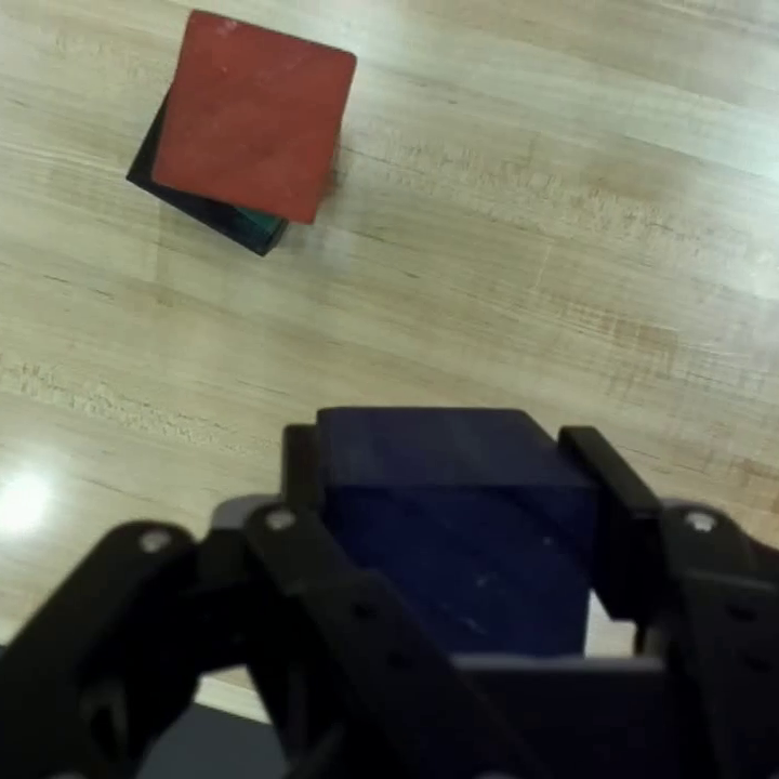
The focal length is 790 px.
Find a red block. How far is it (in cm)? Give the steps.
Position in the image: (262, 82)
Edges: (169, 94), (336, 140)
Size in pixels = sqrt((336 - 169)**2 + (140 - 94)**2) = 173 px
Physical size ~ 5.0 cm
Distance = focal length * physical size / size in pixels = 790 * 5.0 / 173 = 22.8 cm
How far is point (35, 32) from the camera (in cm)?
38.4
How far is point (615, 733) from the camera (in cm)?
8.5
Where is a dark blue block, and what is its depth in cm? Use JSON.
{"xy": [459, 506], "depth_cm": 13.9}
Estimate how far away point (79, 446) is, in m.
0.431
